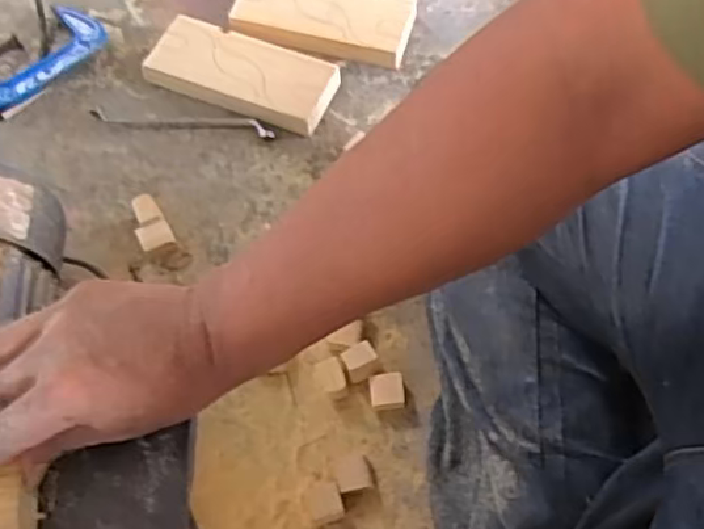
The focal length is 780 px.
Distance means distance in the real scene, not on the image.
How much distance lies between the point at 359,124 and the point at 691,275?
15.71 inches

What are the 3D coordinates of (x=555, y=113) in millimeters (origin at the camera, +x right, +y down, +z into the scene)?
(84, -62, 322)

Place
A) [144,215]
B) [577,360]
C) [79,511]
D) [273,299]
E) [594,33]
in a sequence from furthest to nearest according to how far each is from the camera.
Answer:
[144,215], [577,360], [79,511], [273,299], [594,33]

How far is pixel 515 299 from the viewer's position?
54.2 cm

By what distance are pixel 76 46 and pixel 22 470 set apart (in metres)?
0.518

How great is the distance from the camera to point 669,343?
433mm

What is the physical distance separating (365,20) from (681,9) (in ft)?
1.828

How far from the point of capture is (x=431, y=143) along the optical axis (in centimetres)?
35.2

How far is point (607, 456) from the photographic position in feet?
1.751

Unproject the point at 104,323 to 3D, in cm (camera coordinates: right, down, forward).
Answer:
(-12.9, 3.1, 41.6)

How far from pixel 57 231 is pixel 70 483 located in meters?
0.238

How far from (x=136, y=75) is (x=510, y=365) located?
50.2 centimetres

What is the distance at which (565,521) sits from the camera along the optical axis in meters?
0.515

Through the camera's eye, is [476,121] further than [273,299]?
No

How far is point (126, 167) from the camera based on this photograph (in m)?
0.761

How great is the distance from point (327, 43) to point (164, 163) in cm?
20.1

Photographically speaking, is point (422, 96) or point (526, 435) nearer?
point (422, 96)

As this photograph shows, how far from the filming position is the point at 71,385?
389mm

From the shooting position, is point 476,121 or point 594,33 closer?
point 594,33

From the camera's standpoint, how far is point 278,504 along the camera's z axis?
61.1cm

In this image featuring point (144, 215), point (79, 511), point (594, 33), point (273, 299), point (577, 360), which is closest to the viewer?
point (594, 33)

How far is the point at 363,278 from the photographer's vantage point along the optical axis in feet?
1.269

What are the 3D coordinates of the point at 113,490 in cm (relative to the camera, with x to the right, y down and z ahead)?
(-13.5, 12.8, 44.9)
